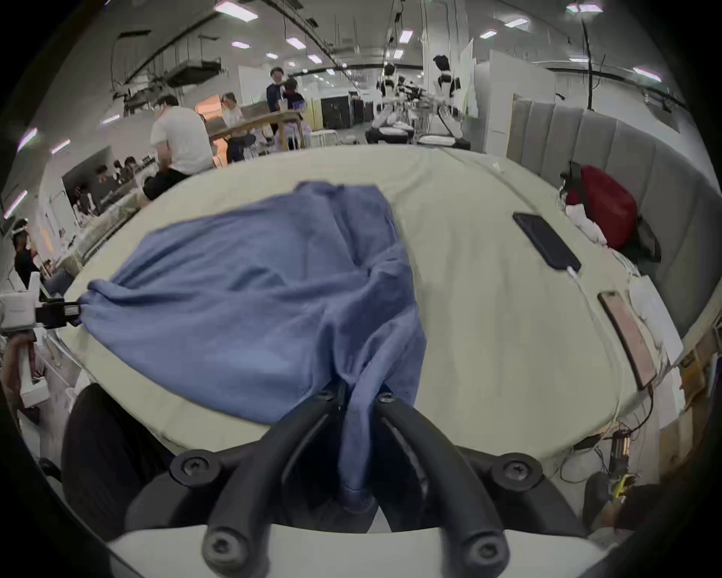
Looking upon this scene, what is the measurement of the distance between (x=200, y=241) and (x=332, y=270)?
10.68 inches

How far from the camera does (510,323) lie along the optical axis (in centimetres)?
17.7

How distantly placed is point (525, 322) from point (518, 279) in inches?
2.71

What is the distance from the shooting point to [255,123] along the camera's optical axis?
1348mm

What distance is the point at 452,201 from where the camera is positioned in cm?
36.6

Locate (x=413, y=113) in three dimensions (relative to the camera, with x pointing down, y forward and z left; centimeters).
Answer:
(-288.3, 268.0, -86.7)

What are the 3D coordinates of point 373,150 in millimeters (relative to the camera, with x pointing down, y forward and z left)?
(-561, 751, -51)

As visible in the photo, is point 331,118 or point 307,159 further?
point 331,118

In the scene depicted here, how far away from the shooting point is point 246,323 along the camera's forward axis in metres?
0.173

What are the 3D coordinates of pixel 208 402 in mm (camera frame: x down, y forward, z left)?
(92, 130, 124)

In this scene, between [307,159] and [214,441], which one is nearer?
[214,441]

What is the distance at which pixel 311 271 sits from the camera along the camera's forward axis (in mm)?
226

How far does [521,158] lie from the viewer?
0.683 metres

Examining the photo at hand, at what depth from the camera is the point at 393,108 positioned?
262.3 centimetres

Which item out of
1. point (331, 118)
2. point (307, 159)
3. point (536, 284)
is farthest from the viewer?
point (331, 118)

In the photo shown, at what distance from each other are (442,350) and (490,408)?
6.3 centimetres

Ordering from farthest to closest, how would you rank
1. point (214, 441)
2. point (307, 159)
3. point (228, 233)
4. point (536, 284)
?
point (307, 159) > point (228, 233) > point (536, 284) > point (214, 441)

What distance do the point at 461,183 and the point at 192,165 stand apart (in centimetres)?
180.2

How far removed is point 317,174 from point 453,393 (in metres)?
0.575

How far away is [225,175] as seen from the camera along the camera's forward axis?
749 millimetres

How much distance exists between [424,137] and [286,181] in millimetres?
2658

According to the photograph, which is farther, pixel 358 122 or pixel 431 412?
pixel 358 122

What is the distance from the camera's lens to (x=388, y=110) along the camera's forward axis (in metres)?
2.646
